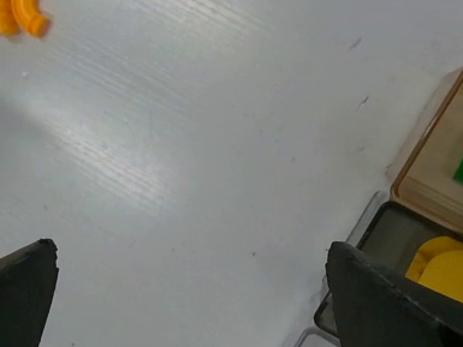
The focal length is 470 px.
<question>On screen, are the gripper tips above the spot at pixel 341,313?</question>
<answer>Yes.</answer>
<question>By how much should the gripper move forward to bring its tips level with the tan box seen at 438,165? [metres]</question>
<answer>0.119 metres.</answer>
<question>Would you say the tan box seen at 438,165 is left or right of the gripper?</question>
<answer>Right.</answer>
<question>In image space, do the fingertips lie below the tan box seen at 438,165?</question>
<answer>Yes.</answer>
